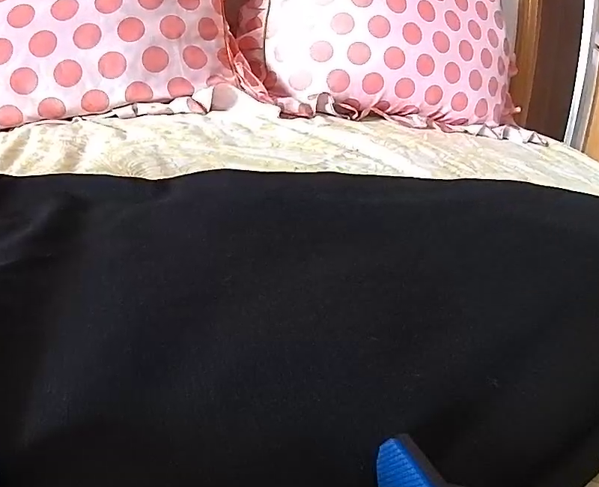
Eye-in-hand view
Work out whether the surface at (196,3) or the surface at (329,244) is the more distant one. The surface at (196,3)
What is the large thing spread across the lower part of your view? A black piece of fabric
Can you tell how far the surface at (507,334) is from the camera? About 17.0 centimetres
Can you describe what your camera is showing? A black piece of fabric lies on a cream patterned bedspread, with two pink polka-dot pillows behind it and a blue-and-black gripper tip at the bottom edge.
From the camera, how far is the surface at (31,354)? About 12.0 centimetres
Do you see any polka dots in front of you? Yes, there are polka dots on the pillows.
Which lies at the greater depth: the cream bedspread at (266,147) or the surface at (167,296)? The cream bedspread at (266,147)
